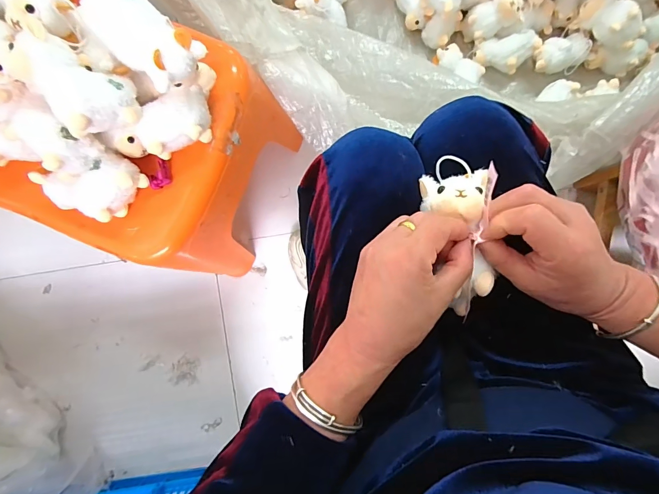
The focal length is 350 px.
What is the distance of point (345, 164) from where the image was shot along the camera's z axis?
1.068 ft

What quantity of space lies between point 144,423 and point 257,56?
2.621 feet

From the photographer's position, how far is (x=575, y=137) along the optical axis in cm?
58.0

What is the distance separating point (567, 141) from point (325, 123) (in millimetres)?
380

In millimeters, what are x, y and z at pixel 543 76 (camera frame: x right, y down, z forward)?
(464, -369, 766)

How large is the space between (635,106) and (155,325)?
99.6 cm

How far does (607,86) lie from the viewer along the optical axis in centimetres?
69.7

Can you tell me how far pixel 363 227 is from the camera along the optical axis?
0.318m

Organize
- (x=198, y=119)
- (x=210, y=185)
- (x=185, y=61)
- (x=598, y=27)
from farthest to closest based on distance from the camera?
1. (x=598, y=27)
2. (x=210, y=185)
3. (x=198, y=119)
4. (x=185, y=61)

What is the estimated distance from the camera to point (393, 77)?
62.7 cm

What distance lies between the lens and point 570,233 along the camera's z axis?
25.1 cm

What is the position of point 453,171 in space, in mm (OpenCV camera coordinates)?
(113, -69, 323)

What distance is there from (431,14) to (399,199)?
2.026ft

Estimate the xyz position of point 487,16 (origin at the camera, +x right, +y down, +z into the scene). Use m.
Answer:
(0.312, -0.456, 0.699)

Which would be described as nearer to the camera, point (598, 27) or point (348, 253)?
point (348, 253)

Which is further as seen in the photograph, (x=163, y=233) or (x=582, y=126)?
(x=582, y=126)

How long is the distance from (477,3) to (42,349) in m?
1.200

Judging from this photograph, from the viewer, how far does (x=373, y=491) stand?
28.4 cm

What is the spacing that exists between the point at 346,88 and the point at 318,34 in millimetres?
110

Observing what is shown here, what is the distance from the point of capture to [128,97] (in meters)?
0.394

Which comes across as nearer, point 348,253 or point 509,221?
point 509,221

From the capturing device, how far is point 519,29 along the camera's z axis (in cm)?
70.9

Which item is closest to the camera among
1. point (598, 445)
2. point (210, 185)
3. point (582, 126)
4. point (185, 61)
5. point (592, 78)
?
point (598, 445)
